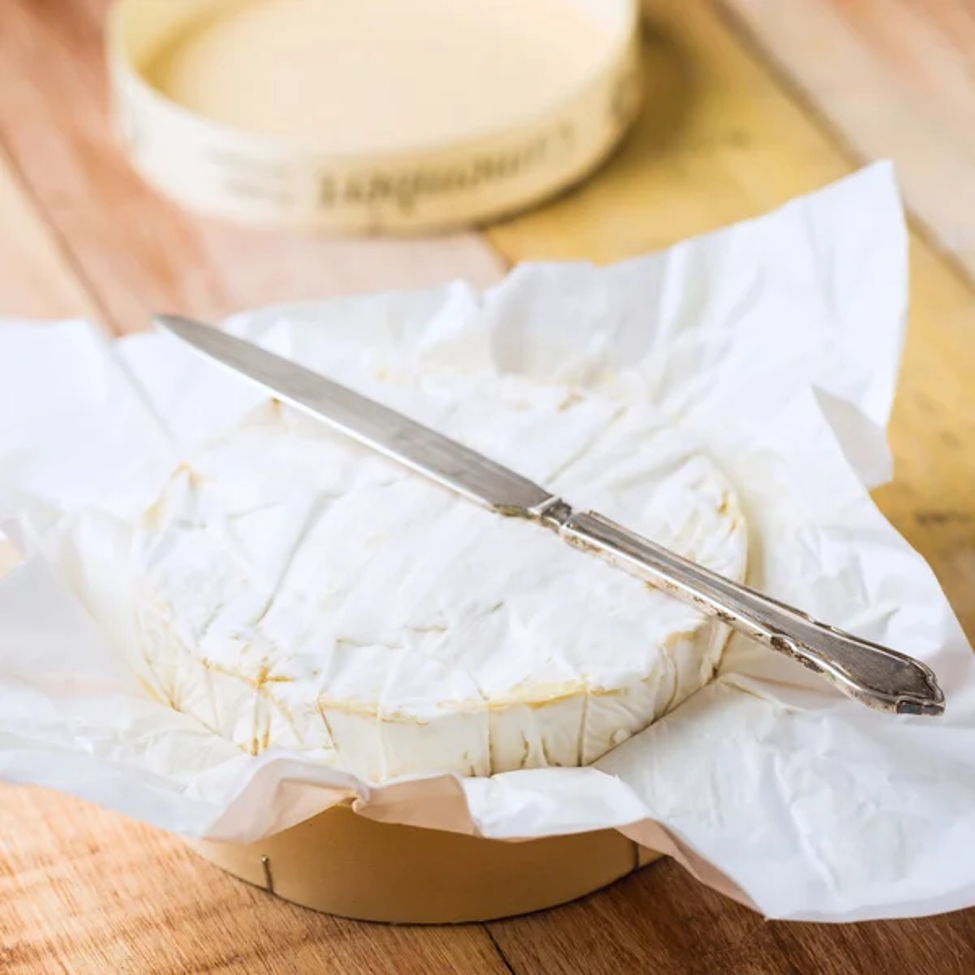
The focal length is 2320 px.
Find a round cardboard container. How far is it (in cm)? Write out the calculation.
Position in the image: (424, 868)
Edges: (190, 845), (655, 858)
Size in pixels = sqrt((655 - 190)^2 + (858 - 845)^2) = 465 px
Actual size ≈ 8.2 cm
Distance = focal length * actual size / size in pixels = 2320 * 8.2 / 465 = 40.9 cm
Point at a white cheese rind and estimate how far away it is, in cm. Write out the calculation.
Position in the image: (429, 589)
Edges: (137, 603), (741, 569)
Size in pixels = sqrt((741 - 137)^2 + (603 - 569)^2) = 605 px
Actual size ≈ 11.2 cm
Distance = focal length * actual size / size in pixels = 2320 * 11.2 / 605 = 42.9 cm
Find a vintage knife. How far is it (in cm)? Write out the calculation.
Position in the image: (584, 530)
Edges: (155, 316), (941, 712)
Size in pixels = sqrt((941 - 155)^2 + (712 - 316)^2) = 880 px
Actual size ≈ 16.3 cm
Distance = focal length * actual size / size in pixels = 2320 * 16.3 / 880 = 43.0 cm
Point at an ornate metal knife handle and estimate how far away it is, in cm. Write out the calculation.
Position in the image: (759, 615)
Edges: (538, 507), (941, 709)
Size in pixels = sqrt((941 - 538)^2 + (709 - 507)^2) = 451 px
Actual size ≈ 7.9 cm
Distance = focal length * actual size / size in pixels = 2320 * 7.9 / 451 = 40.6 cm
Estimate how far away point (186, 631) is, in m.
0.43
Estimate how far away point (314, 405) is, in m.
0.46
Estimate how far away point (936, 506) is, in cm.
50.6
